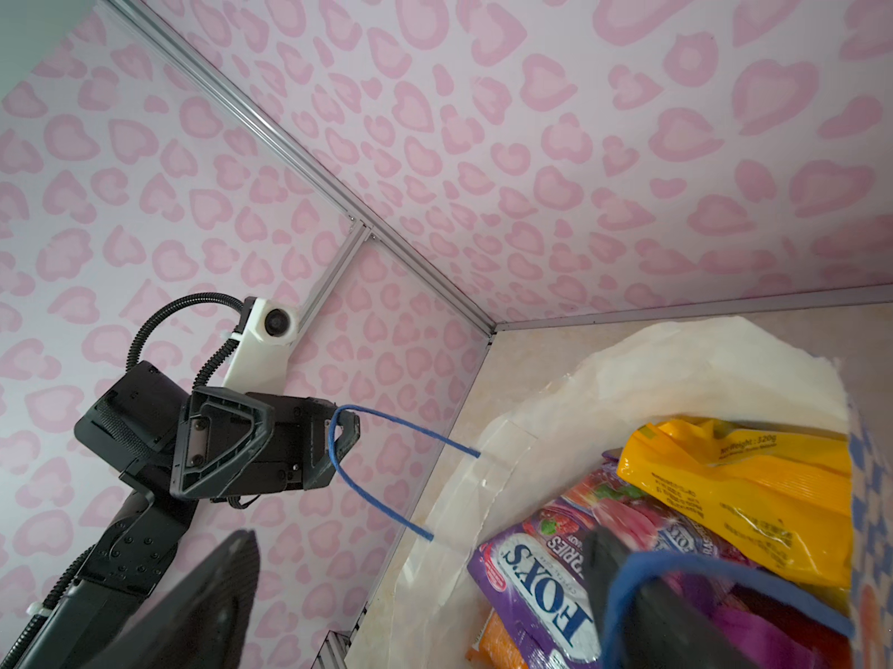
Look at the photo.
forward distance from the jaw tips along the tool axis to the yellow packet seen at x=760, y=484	8 cm
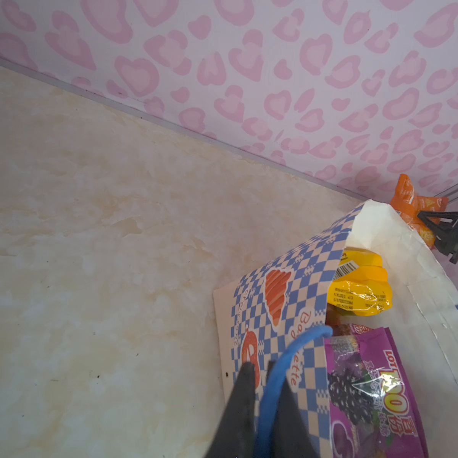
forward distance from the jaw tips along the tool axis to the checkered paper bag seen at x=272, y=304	12 cm
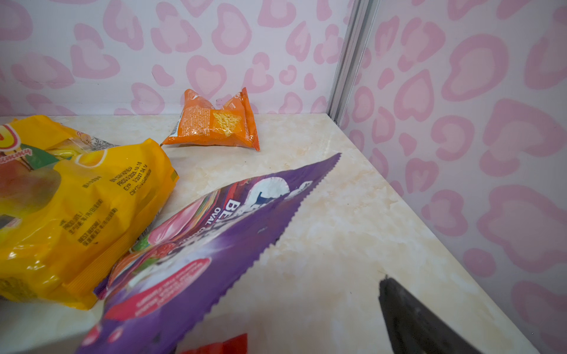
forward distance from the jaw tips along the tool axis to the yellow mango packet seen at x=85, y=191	6 cm
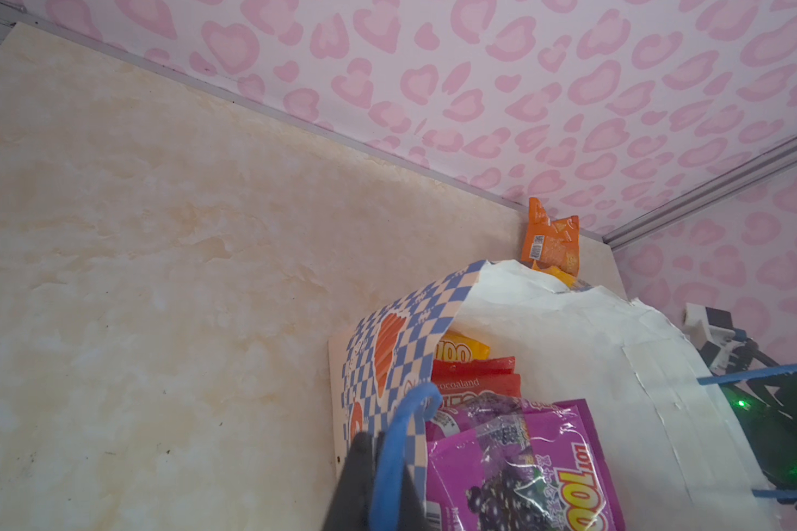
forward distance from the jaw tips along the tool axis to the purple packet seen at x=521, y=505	10 cm
